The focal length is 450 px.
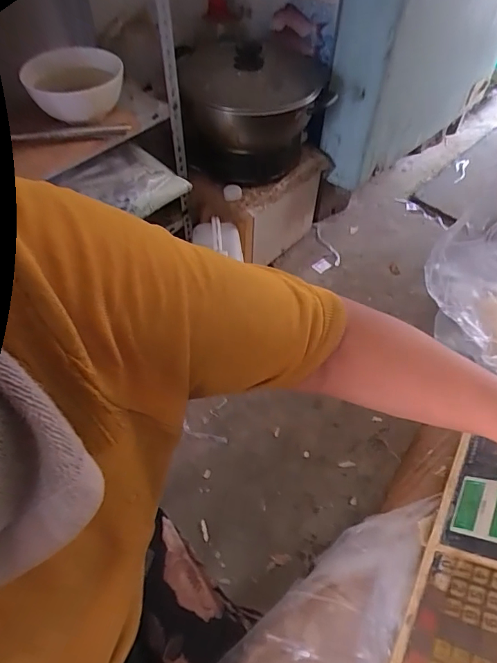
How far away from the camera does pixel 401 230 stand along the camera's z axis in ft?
4.70

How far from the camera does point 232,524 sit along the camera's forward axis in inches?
36.89

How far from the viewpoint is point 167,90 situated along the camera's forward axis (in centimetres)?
91.7

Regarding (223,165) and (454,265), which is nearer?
(454,265)

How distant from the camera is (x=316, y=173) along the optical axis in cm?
122.4

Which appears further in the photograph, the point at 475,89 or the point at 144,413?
the point at 475,89

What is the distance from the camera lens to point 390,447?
39.96 inches

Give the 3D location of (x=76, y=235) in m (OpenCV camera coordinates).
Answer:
(-0.076, -0.042, 0.199)

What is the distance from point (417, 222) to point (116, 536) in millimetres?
1463

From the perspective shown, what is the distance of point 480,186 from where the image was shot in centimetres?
151.5

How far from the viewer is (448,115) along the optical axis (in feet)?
4.75

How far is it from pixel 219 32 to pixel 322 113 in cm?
39.3

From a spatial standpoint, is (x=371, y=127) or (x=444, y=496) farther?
(x=371, y=127)

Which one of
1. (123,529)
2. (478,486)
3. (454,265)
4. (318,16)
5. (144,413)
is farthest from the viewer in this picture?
(318,16)

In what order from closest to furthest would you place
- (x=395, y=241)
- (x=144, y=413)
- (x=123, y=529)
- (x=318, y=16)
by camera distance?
(x=144, y=413) → (x=123, y=529) → (x=318, y=16) → (x=395, y=241)

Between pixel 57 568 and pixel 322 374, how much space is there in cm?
21.5

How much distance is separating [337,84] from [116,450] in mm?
1113

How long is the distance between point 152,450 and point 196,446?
761 mm

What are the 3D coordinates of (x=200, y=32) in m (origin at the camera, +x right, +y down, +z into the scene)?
(-0.115, -0.715, 1.075)

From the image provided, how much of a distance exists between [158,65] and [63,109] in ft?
0.90

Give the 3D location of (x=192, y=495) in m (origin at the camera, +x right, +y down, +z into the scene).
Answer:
(-0.121, 0.352, 0.965)

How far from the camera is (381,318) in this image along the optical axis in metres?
0.34

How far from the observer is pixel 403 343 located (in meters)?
0.32
